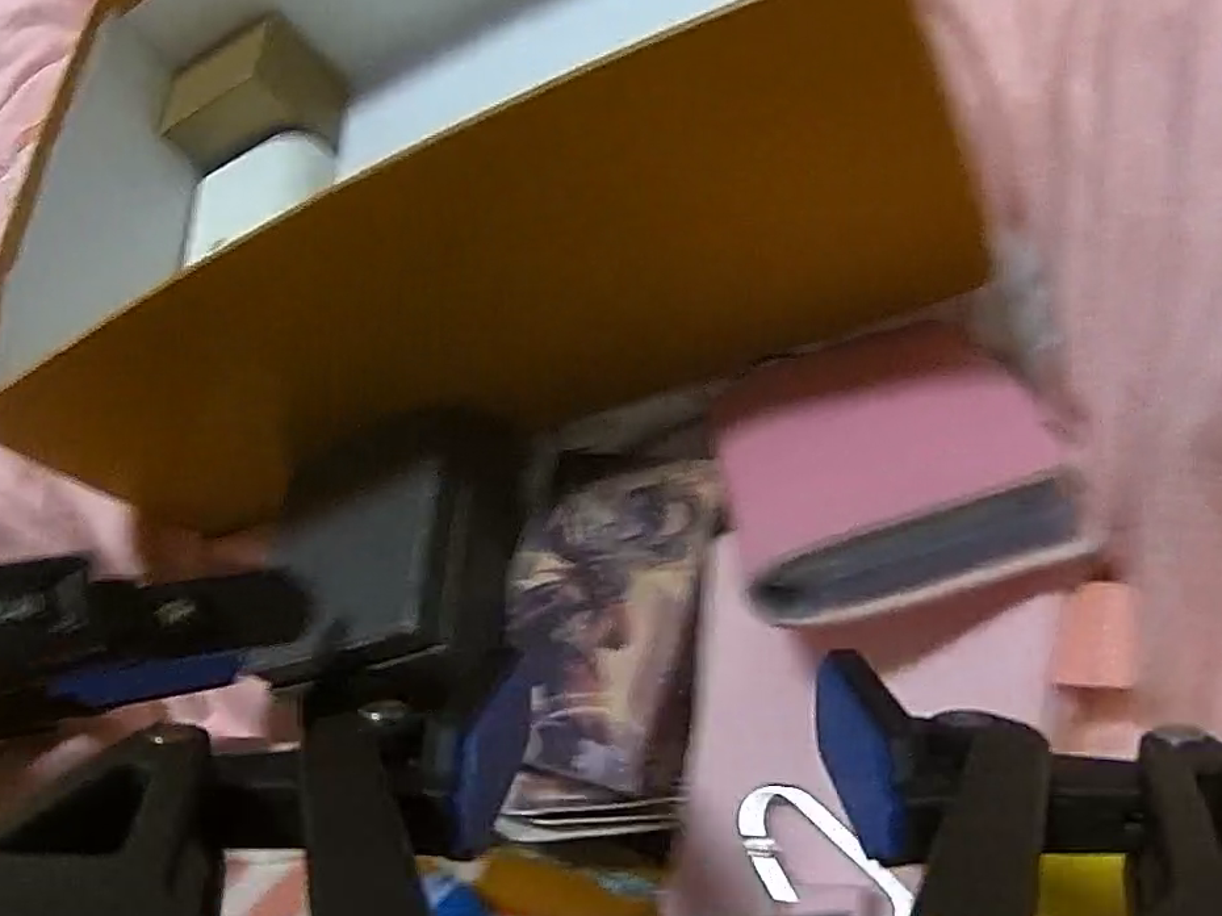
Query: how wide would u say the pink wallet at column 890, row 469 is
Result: 7.4 centimetres
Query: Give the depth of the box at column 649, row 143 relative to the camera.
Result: 18.6 centimetres
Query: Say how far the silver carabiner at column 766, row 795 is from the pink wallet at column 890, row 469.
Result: 7.4 centimetres
